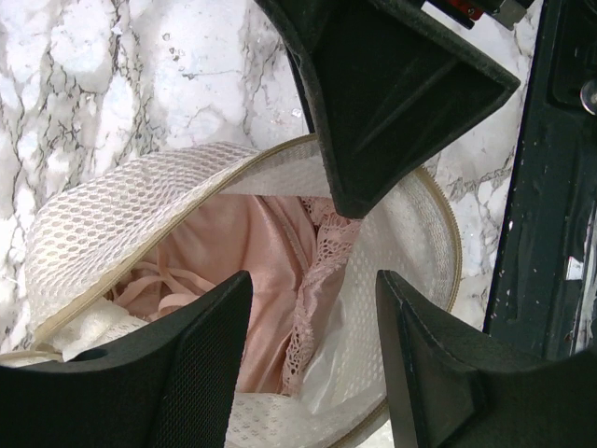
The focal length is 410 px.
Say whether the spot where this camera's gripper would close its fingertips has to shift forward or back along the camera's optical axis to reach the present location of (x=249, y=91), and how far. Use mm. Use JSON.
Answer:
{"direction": "forward", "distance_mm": 152}

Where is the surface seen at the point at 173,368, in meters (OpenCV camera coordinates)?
(-0.022, 0.026, 0.074)

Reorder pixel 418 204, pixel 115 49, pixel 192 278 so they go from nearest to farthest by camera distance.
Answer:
1. pixel 418 204
2. pixel 192 278
3. pixel 115 49

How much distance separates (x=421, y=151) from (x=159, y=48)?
0.823ft

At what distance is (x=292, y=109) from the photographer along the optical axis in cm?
29.8

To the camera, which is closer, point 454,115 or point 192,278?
point 454,115

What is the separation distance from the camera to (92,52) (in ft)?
1.02

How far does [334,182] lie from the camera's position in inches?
5.62

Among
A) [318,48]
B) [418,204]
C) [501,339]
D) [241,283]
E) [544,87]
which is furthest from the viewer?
[544,87]

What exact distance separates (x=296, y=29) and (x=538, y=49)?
0.929 feet

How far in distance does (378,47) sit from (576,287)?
0.25 meters

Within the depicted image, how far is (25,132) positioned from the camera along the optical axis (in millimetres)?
306

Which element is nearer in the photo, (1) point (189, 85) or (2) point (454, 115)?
(2) point (454, 115)

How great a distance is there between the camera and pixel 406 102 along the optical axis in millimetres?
123

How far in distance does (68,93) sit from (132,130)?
0.06 meters

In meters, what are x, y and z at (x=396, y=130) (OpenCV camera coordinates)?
(0.032, -0.031, 0.130)

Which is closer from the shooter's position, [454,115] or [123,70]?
[454,115]

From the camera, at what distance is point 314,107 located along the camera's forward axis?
119 millimetres

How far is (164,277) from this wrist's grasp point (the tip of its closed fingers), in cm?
11.5

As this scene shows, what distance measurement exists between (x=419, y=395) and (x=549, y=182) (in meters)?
0.27

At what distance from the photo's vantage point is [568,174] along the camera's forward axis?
279mm

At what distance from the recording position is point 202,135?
0.30m

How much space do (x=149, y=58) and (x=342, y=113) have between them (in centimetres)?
23.8

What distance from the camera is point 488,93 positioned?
117mm

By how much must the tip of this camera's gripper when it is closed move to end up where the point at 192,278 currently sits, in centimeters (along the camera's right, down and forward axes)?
(-6.5, 1.0, 8.4)

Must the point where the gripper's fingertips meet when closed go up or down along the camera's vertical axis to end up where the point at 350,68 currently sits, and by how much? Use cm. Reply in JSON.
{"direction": "up", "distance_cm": 6.5}

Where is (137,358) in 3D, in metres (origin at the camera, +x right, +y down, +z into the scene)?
(-0.027, 0.023, 0.071)
